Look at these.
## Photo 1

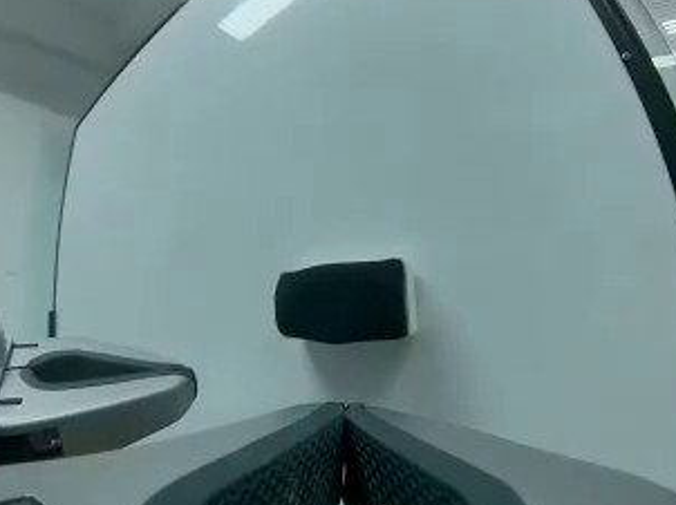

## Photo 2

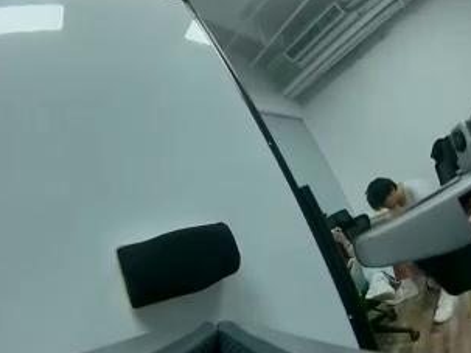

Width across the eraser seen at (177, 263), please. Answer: About 0.052 meters
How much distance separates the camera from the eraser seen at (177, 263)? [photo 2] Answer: About 0.188 meters
